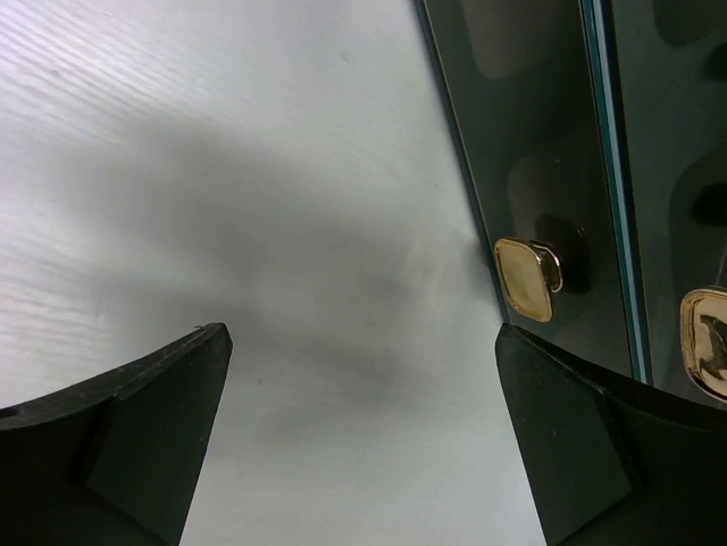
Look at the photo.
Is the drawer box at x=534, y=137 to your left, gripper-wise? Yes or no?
No
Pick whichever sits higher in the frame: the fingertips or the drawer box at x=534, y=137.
The drawer box at x=534, y=137
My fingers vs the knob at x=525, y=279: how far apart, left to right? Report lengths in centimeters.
Right: 7.0 centimetres
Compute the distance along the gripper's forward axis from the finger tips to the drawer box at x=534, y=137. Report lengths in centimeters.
~6.1 centimetres
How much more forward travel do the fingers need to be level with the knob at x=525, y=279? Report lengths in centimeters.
~4.1 centimetres
